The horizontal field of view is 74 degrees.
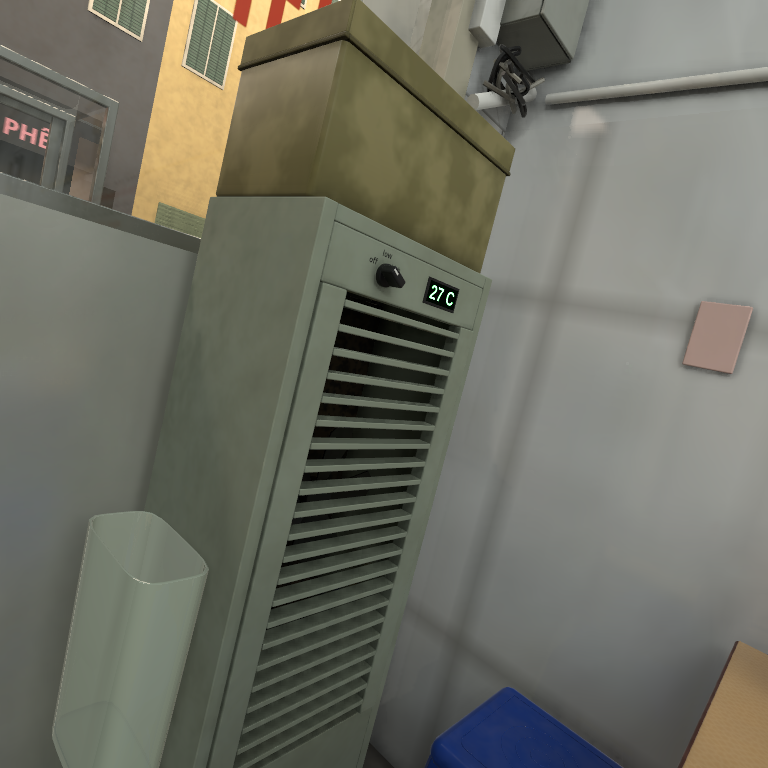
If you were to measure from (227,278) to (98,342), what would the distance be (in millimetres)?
214

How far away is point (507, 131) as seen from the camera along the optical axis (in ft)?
4.041

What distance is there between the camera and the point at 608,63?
3.553 feet

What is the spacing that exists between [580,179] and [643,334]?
1.229 ft

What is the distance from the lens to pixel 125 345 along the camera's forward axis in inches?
29.06

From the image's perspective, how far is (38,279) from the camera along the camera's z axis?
25.30 inches

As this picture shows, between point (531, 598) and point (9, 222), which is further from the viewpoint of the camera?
point (531, 598)

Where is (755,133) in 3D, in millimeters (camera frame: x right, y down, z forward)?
(660, -445, 897)

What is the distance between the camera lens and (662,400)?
955 mm

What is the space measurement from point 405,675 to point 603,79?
146.7 centimetres

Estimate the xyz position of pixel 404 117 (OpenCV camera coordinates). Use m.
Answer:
(0.026, -0.341, 0.646)

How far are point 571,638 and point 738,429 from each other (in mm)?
517

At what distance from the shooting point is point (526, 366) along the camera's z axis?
44.97 inches

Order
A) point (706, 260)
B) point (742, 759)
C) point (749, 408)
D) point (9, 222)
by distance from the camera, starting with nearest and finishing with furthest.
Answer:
point (742, 759)
point (9, 222)
point (749, 408)
point (706, 260)

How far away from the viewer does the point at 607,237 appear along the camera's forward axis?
1.050 metres

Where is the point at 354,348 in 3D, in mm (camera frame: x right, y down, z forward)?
(-54, -65, 921)

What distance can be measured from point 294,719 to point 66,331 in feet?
2.078

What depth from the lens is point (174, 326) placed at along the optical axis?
0.784 m

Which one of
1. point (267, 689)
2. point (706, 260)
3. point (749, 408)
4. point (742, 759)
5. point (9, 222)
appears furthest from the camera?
point (706, 260)

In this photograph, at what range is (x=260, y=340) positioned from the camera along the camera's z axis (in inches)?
23.95

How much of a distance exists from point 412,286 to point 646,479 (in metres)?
0.619

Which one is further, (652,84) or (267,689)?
(652,84)
